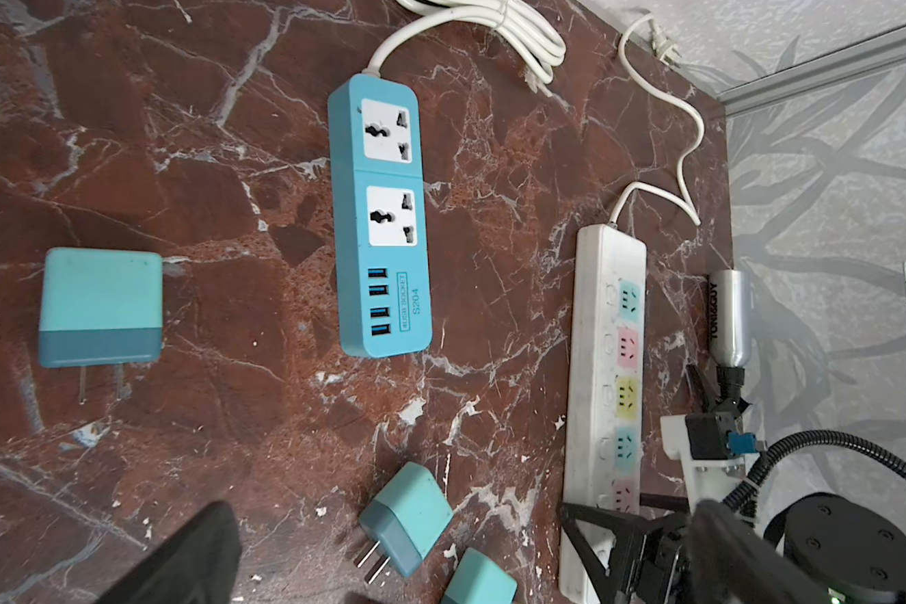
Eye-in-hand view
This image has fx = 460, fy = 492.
To end up at the white square power strip @ (600, 482), should the teal plug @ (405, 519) be nudged left or right?

Right.

Is the blue power strip @ (377, 180) too broad to fit between fingers with a 4 cm opening?

Yes.

Toward which side of the frame must the blue power strip @ (377, 180) be moved to get to the white square power strip @ (600, 482)? Say left or right.

Right.

